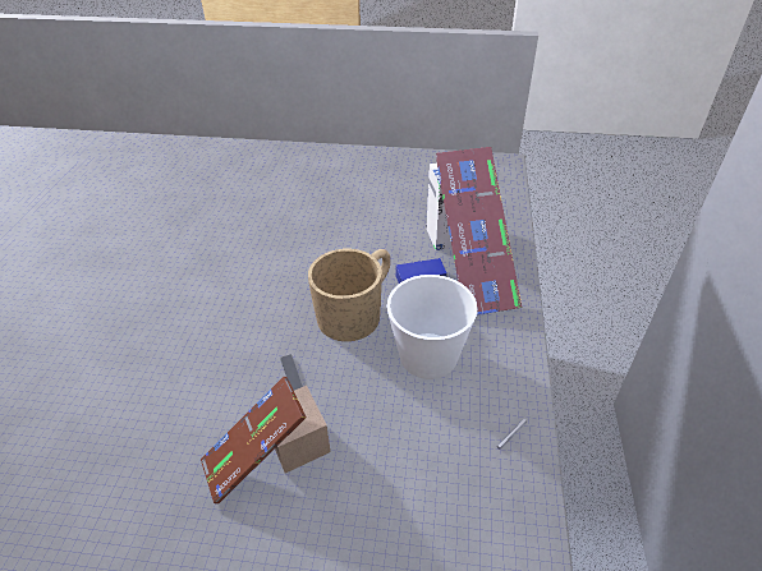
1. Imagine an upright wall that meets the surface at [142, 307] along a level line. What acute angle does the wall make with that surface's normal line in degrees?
0 deg
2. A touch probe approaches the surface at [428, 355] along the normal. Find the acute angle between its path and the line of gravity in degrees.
80 deg
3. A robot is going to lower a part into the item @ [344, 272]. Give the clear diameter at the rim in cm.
6.9 cm
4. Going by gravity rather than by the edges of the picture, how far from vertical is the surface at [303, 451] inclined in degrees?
0 deg
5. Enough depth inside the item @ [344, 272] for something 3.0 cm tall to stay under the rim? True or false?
True
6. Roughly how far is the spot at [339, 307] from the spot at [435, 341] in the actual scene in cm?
11.1 cm
